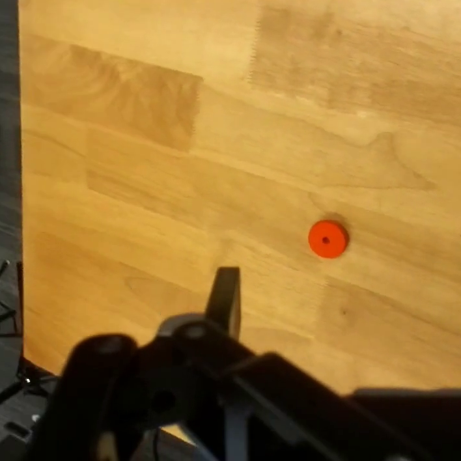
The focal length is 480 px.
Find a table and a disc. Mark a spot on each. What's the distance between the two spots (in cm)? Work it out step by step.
Table: at (399, 175), depth: about 41.1 cm
Disc: at (329, 238), depth: about 44.3 cm
Gap across the image: about 7.9 cm
Depth gap = 44.3 - 41.1 = 3.2 cm
Total distance = sqrt(gap across the image^2 + depth gap^2) = sqrt(7.9^2 + 3.2^2) = 8.5 cm
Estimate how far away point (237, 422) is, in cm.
9.5
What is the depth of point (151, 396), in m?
0.112
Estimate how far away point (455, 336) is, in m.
0.436
